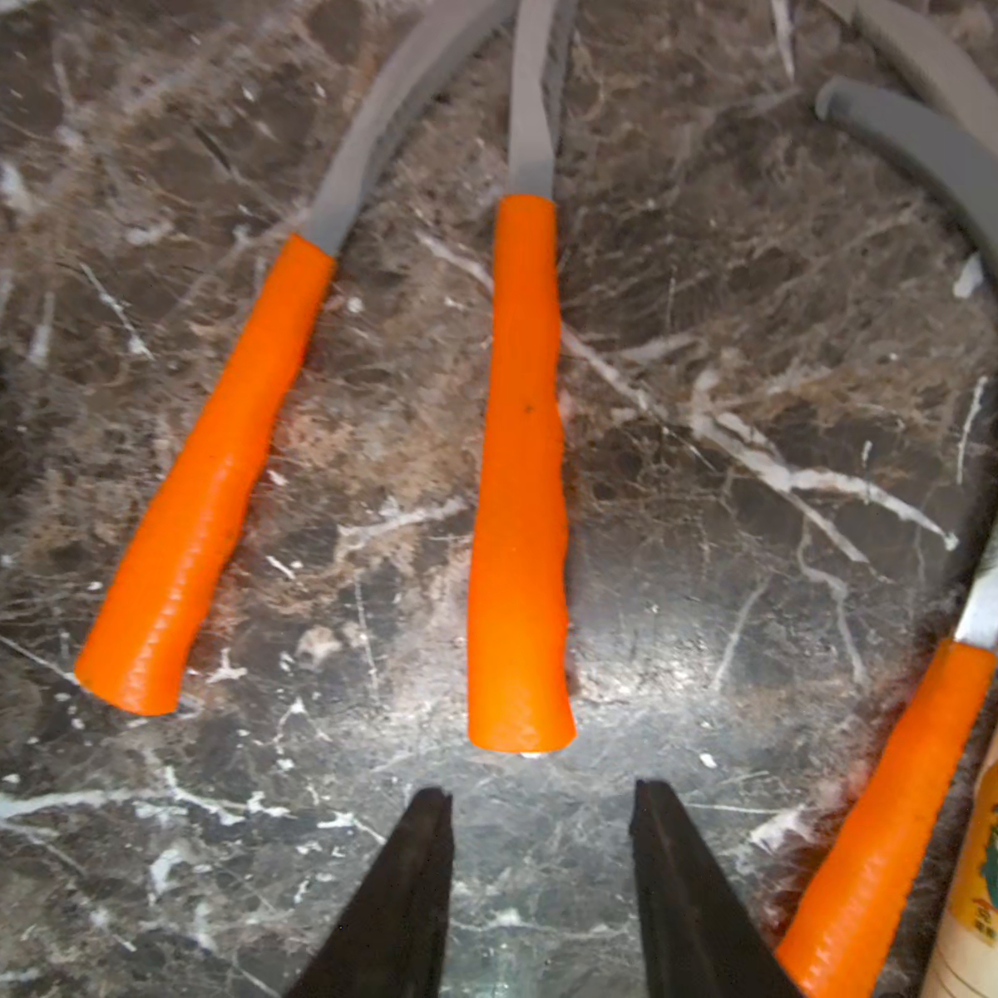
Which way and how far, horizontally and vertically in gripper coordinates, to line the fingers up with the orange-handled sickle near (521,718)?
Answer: Left by 0.7 cm, then down by 3.4 cm
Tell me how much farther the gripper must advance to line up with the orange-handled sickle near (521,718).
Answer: Approximately 5.1 cm
